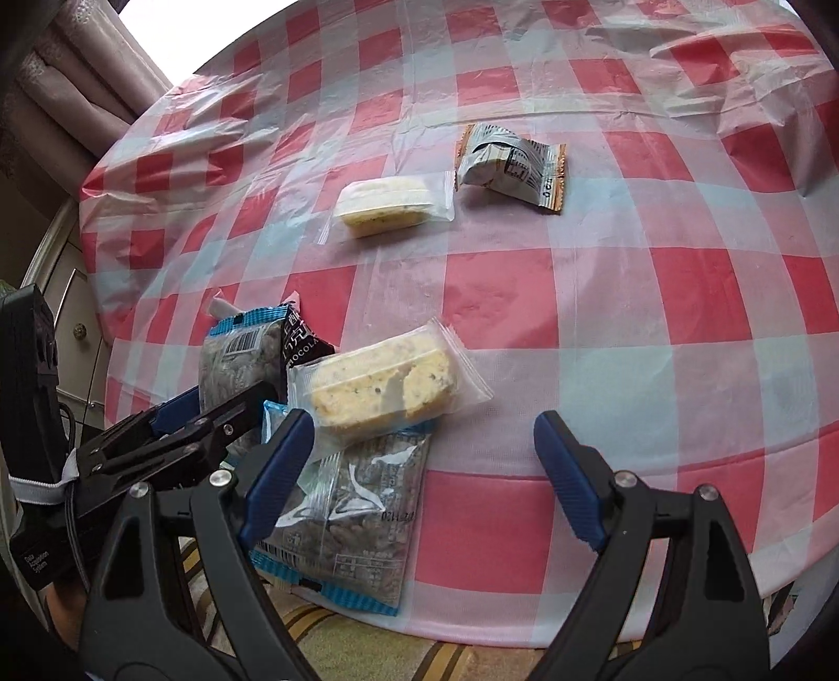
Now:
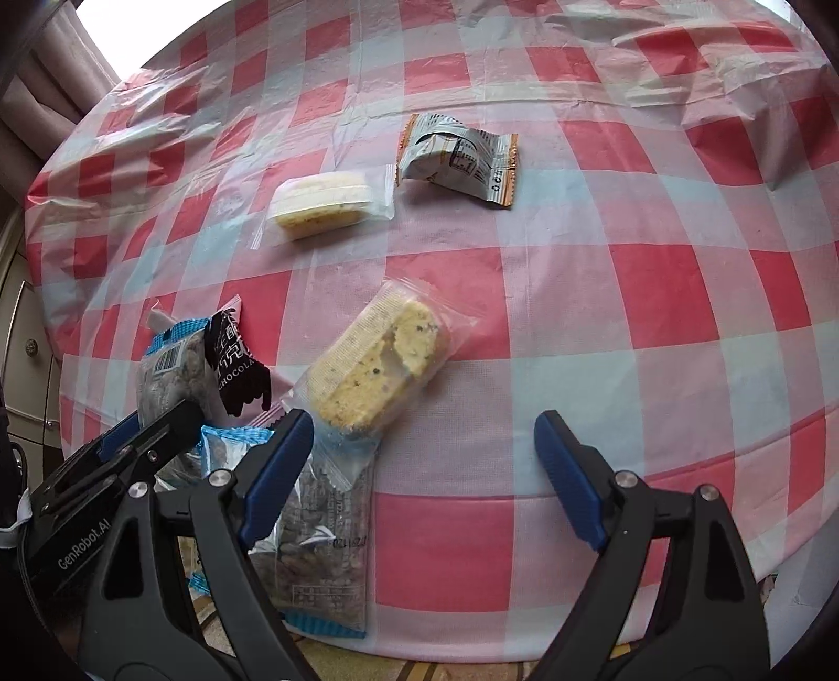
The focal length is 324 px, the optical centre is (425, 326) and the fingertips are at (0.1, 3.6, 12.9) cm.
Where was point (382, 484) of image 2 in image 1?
[434, 462]
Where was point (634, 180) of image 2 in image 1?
[673, 187]
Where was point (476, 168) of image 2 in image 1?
[529, 175]
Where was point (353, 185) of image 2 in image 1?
[414, 189]
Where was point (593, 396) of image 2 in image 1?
[632, 386]
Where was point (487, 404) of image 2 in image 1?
[536, 389]
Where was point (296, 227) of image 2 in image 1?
[361, 225]
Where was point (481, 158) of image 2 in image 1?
[533, 167]
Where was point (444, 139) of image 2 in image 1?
[499, 148]
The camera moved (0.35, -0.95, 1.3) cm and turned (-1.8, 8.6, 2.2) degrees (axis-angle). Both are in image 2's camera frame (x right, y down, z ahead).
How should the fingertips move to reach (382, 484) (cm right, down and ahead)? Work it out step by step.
Same point in image 1: (434, 462)
Lens distortion: too large to triangulate
Depth by eye ≈ 12.1 cm
Right of the camera ≈ -1.8 cm
Down from the camera ≈ 6.5 cm
Offset = (right, down, depth) - fingertips = (-1.8, 6.5, 12.1) - (0.1, 3.6, 12.9) = (-1.9, 2.9, -0.8) cm
Is that point where the fingertips would close? no
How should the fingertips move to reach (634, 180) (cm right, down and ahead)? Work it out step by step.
Same point in image 1: (673, 187)
Lens distortion: too large to triangulate
Depth by eye ≈ 15.0 cm
Right of the camera ≈ 12.6 cm
Down from the camera ≈ -8.8 cm
Offset = (right, down, depth) - fingertips = (12.6, -8.8, 15.0) - (0.1, 3.6, 12.9) = (12.5, -12.4, 2.1) cm
Is that point where the fingertips would close? no
